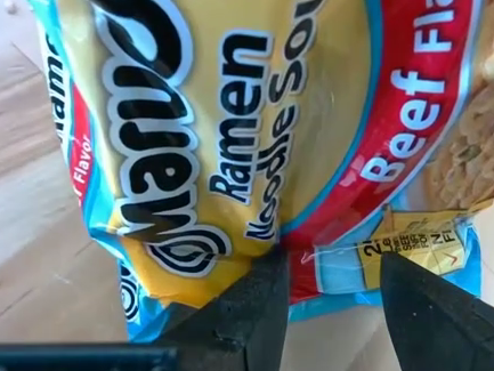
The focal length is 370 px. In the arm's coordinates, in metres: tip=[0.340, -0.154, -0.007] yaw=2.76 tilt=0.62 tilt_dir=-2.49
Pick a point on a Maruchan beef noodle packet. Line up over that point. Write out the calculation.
Maruchan beef noodle packet: at (314, 122)
Where the gripper would land: (335, 266)
Gap right in the image ≈ -0.022 m
Gap up in the image ≈ 0.027 m
Image right, in the arm's axes = (cos(yaw), sin(yaw)) = (cos(2.76), sin(2.76)) = (-0.928, 0.372)
Image up, in the arm's axes = (-sin(yaw), cos(yaw)) = (-0.372, -0.928)
Move = gap right * image right + gap up * image up = -0.022 * (-0.928, 0.372) + 0.027 * (-0.372, -0.928) = (0.010, -0.033) m
New position = tip + move = (0.340, -0.154) + (0.010, -0.033) = (0.350, -0.187) m
Distance to move = sqrt(0.010^2 + (-0.033)^2) = 0.034 m
Lined up already (within 0.02 m)? 0.034 >= 0.02, so no
